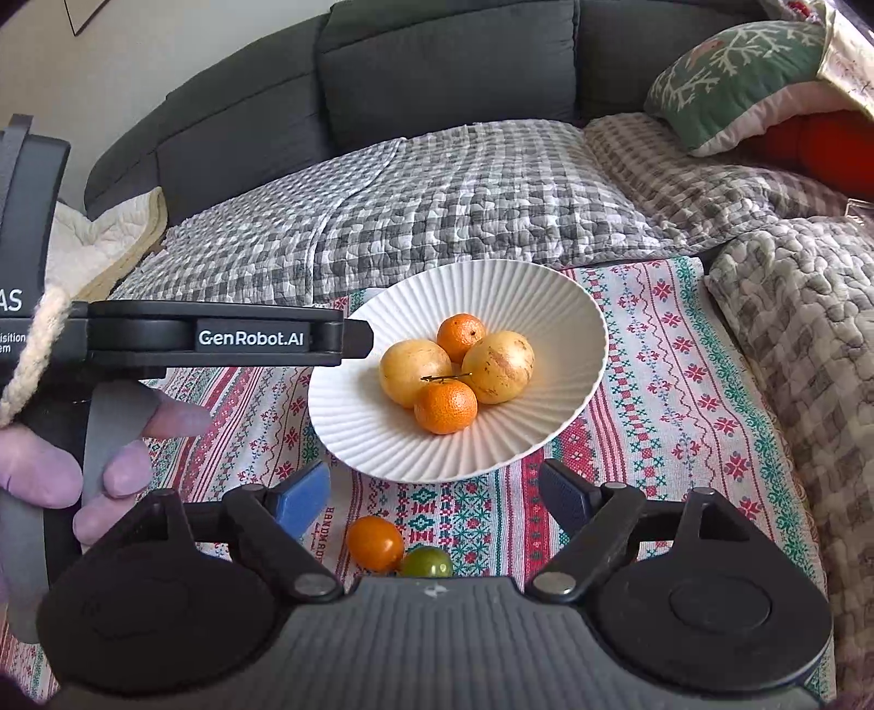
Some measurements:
<question>Any idea how wide the rough-skinned tan round fruit at (498, 363) is?</question>
<answer>~4.6 cm.</answer>
<question>Distance of the white ribbed plate at (362, 427) from the lens?</question>
<answer>~26.6 cm.</answer>
<question>closest to cam between the rough-skinned tan round fruit at (498, 363) and the shiny green tomato at (423, 560)?</question>
<answer>The shiny green tomato.</answer>
